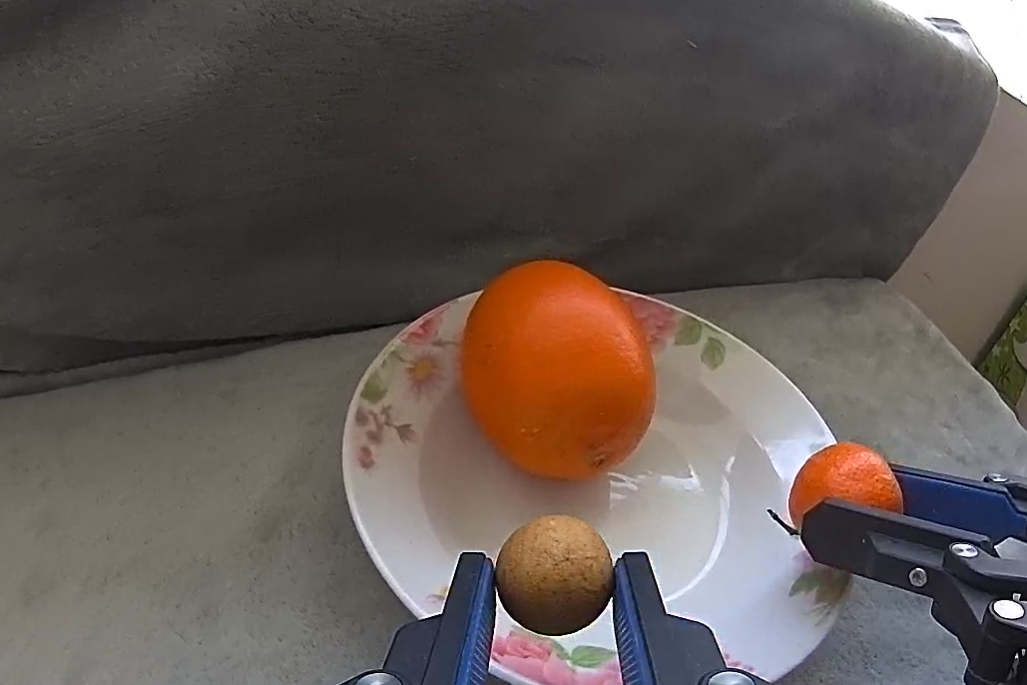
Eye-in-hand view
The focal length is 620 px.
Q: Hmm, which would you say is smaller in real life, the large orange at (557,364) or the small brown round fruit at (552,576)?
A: small brown round fruit
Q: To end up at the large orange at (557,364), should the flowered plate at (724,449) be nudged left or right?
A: left
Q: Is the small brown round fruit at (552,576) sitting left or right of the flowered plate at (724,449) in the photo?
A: left
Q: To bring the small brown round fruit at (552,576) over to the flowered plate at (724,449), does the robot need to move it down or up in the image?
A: up
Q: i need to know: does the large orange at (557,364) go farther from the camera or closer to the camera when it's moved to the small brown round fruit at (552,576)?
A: closer
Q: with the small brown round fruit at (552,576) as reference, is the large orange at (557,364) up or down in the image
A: up
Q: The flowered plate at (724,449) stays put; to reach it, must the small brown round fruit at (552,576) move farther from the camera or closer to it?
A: farther
